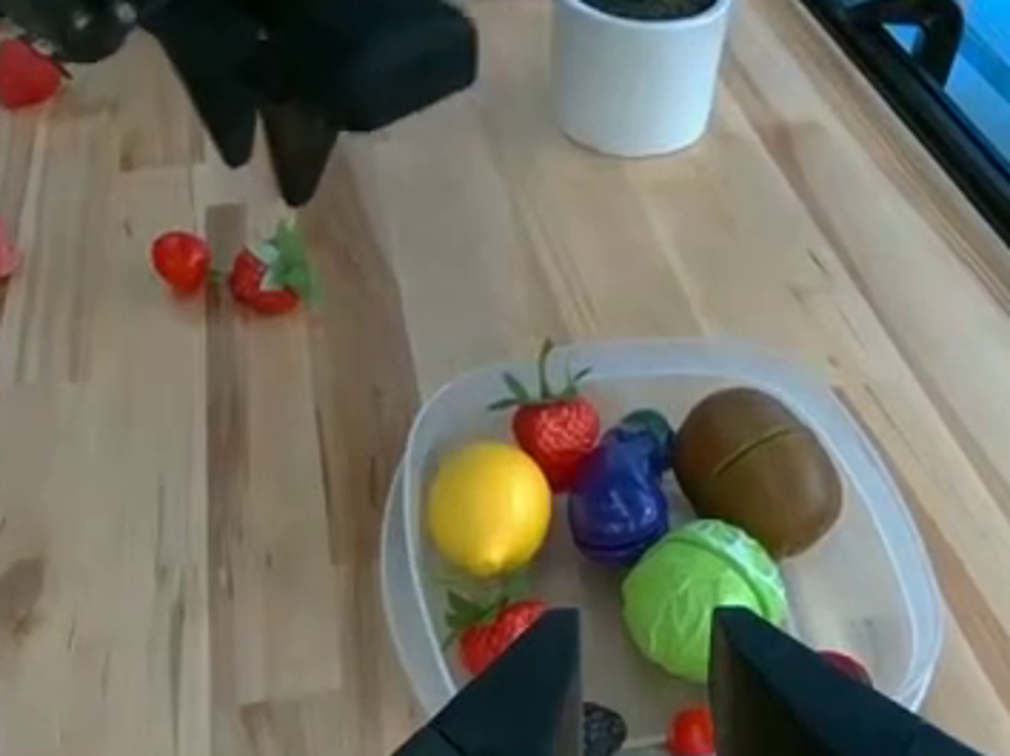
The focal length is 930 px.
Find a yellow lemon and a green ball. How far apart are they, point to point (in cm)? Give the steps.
Yellow lemon: at (486, 494), depth ~ 31.2 cm
Green ball: at (708, 569), depth ~ 29.6 cm
Offset in the image plane ~ 7.6 cm
Depth offset = 31.2 - 29.6 = 1.6 cm
Straight-line distance = sqrt(offset in the image plane**2 + depth offset**2) = sqrt(7.6**2 + 1.6**2) = 7.8 cm
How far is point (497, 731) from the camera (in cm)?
7.4
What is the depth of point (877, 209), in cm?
51.1
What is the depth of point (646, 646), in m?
0.302
